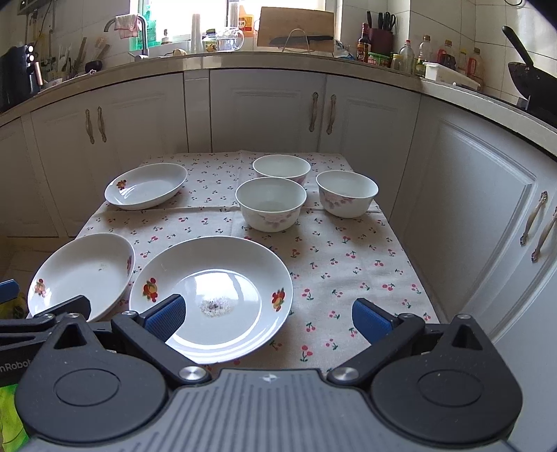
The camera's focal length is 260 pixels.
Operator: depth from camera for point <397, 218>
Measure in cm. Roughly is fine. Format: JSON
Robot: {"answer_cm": 103}
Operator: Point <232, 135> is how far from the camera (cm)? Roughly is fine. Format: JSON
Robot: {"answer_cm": 84}
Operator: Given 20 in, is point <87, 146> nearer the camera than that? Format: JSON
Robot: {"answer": false}
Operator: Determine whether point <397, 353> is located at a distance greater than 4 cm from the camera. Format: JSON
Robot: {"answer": true}
